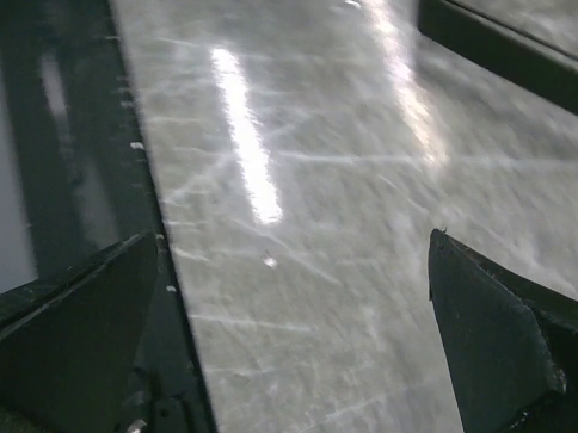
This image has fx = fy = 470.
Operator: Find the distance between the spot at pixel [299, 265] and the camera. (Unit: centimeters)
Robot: The camera is 34.9cm from the spot at pixel [299, 265].
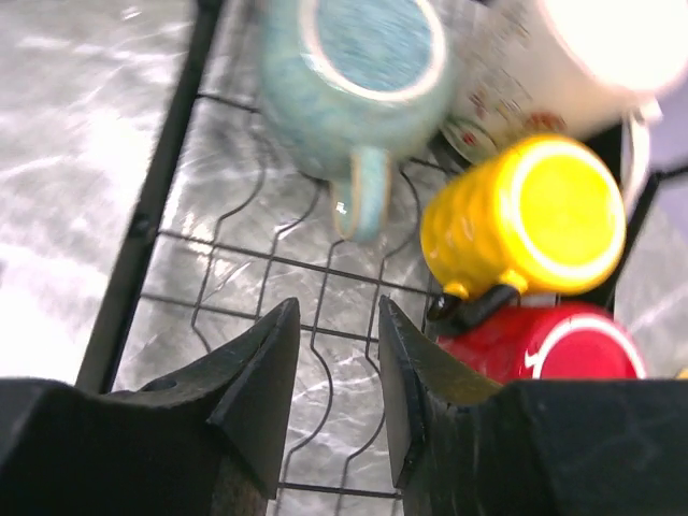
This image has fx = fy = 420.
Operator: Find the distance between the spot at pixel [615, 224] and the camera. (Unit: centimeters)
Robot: The camera is 22.1cm from the spot at pixel [615, 224].
